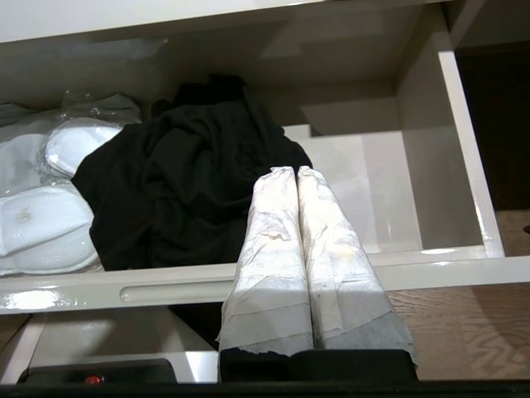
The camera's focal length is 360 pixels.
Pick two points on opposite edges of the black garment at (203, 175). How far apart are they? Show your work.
Physical span ≈ 25.8 cm
Opposite edges: (98, 257), (274, 121)
Span in the image = sqrt((274 - 98)^2 + (257 - 121)^2) = 222 px
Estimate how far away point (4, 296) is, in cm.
27.8
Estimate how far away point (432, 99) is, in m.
0.390
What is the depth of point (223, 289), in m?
0.271
